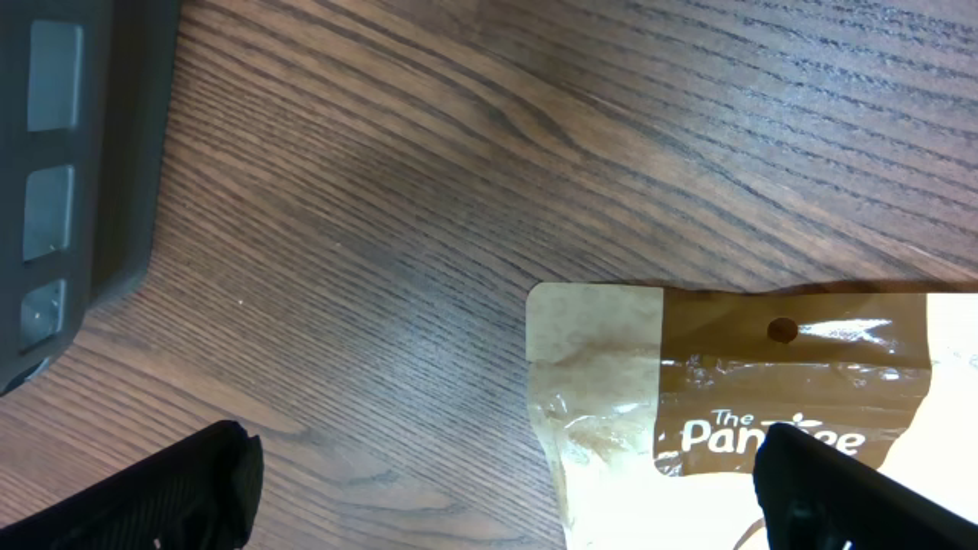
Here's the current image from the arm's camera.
How far do I need to slide sideways to line up with the pinched packet near (670, 368)? Measure in inches. Round it. -> Right: 2 inches
How far forward must the end effector still travel before its fingertips come level with the pinched packet near (670, 368)? Measure in inches. Round it. -> 2 inches
